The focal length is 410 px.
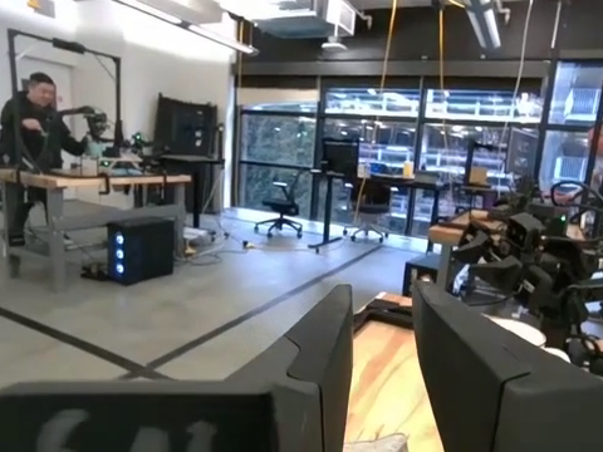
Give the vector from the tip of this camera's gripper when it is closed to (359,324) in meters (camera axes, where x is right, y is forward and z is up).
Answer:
(0.103, 0.739, -0.187)

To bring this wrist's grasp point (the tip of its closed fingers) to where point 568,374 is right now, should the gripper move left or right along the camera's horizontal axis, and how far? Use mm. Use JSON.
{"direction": "right", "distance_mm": 18}

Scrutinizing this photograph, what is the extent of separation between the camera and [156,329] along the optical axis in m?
2.635

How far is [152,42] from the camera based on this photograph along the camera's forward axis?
198.75 inches

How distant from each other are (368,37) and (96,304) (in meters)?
4.104

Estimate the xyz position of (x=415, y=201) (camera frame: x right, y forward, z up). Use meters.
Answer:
(1.433, 5.004, 0.307)

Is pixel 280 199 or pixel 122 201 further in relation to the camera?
pixel 280 199

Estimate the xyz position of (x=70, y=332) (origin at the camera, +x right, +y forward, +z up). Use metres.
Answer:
(-1.357, 2.543, -0.631)

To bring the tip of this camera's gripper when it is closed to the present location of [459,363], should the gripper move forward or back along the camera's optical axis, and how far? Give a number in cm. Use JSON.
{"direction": "back", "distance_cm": 3.8}

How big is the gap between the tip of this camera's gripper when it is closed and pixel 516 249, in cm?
63.0

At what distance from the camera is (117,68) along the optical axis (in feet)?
13.543

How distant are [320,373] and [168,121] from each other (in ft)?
16.068

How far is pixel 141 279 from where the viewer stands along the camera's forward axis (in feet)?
11.300

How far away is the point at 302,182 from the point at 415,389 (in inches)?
197.56

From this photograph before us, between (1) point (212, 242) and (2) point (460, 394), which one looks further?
(1) point (212, 242)

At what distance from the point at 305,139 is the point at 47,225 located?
10.670 feet

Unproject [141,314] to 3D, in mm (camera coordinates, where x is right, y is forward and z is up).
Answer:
(-1062, 2832, -594)

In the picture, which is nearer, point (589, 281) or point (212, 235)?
point (589, 281)

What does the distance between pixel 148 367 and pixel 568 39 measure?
15.327 ft

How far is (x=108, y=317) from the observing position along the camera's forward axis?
9.139 ft

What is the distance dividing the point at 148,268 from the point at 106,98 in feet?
6.731

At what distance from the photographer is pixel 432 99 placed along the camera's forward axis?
15.030ft

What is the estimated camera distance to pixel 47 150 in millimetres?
3181

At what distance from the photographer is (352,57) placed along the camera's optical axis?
16.495 feet

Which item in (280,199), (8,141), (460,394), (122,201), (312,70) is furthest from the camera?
(280,199)

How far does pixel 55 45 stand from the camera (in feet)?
12.790

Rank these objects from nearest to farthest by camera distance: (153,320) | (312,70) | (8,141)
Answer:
(153,320) → (8,141) → (312,70)
